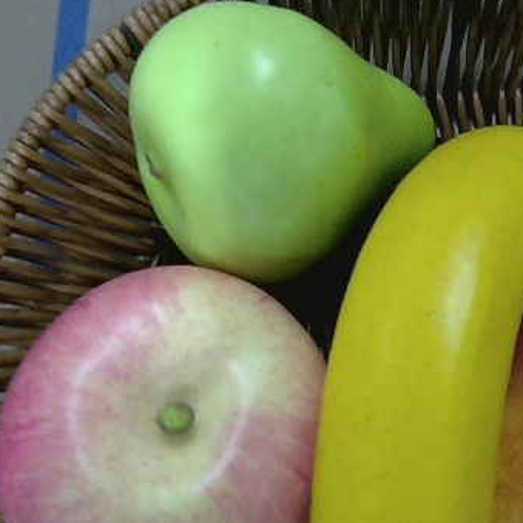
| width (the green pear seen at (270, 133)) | 67 millimeters |
